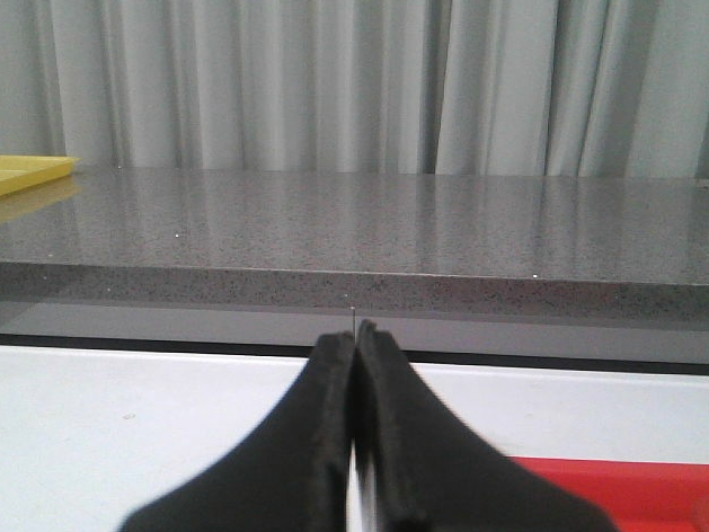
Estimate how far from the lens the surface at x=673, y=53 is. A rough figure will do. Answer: Roughly 107 cm from the viewpoint.
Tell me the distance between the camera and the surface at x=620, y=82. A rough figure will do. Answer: The surface at x=620, y=82 sits about 108 cm away.
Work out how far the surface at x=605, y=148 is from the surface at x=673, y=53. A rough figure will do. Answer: About 21 cm, straight-line.
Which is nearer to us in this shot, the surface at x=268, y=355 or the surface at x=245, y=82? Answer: The surface at x=268, y=355, it seems.
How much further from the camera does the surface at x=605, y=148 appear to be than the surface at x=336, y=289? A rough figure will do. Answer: 56 cm.
